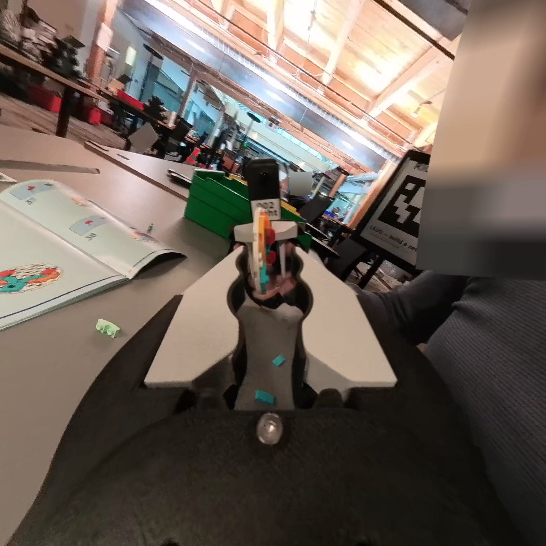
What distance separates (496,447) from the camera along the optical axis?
0.188m

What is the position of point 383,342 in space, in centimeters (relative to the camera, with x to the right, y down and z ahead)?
(3.6, 2.3, 7.5)

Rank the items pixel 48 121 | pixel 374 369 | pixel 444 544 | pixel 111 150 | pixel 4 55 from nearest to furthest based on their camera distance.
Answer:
1. pixel 444 544
2. pixel 374 369
3. pixel 111 150
4. pixel 4 55
5. pixel 48 121

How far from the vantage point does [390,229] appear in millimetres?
712

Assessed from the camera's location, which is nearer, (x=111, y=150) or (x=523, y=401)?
(x=523, y=401)

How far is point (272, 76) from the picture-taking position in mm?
4917

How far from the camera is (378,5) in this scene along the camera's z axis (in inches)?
120.38

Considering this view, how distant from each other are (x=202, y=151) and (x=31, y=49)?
2.634 metres

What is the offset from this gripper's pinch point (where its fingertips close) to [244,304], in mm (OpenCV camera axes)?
(-39, 58, 166)

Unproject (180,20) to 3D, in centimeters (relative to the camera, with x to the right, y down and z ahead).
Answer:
(-187.8, -510.9, 463.2)

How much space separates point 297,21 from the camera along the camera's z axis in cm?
408.2

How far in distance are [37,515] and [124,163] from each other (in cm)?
73.8

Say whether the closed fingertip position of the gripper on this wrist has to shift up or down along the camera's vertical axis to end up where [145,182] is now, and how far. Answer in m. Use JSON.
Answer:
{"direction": "up", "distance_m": 0.218}

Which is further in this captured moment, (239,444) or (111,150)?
(111,150)

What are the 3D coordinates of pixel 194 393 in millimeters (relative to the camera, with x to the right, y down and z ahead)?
(-22, 33, 63)

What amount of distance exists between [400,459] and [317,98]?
632.6 centimetres

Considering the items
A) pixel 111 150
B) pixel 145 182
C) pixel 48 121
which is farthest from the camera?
pixel 48 121

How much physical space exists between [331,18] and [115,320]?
17.972 ft

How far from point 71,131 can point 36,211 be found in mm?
4691

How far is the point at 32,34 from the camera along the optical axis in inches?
100.96

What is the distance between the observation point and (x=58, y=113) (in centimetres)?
393.8

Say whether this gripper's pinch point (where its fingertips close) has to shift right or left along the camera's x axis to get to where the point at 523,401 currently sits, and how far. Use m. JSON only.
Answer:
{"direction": "right", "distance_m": 0.201}

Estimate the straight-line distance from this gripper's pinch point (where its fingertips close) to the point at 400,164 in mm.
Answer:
760

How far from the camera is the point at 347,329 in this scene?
0.259ft

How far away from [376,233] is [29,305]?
78.0cm

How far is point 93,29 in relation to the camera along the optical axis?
15.592 feet

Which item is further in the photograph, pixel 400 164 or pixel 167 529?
pixel 400 164
